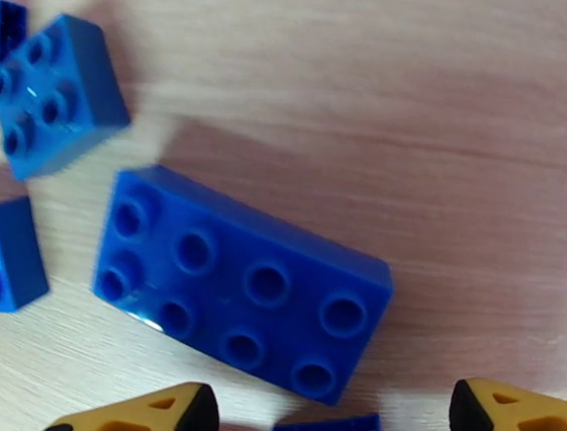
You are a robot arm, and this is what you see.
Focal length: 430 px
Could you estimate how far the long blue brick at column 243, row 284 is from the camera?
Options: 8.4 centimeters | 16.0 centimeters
8.4 centimeters
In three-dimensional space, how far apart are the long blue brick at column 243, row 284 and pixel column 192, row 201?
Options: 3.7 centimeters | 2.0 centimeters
2.0 centimeters
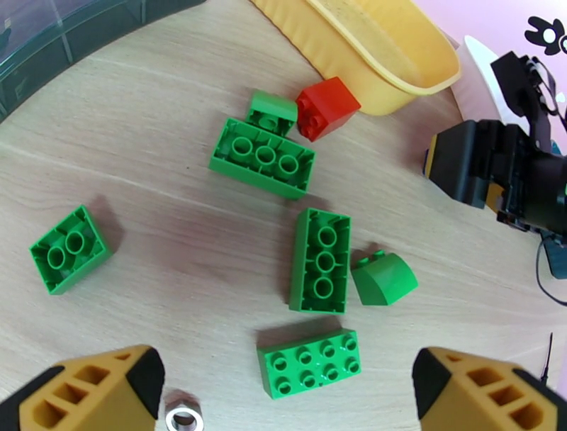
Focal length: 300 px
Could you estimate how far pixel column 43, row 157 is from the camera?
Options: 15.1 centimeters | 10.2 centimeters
15.1 centimeters
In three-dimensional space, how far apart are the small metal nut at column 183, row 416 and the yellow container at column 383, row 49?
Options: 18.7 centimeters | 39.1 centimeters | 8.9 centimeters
39.1 centimeters
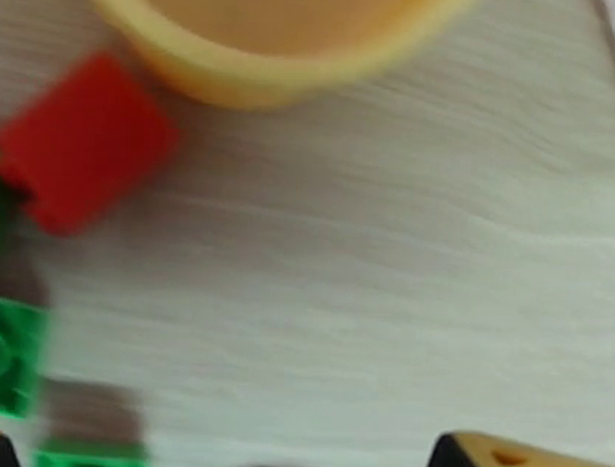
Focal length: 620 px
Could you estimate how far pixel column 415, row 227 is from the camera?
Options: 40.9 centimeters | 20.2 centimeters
20.2 centimeters
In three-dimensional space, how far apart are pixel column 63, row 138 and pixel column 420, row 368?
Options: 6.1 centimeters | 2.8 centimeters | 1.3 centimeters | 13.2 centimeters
13.2 centimeters
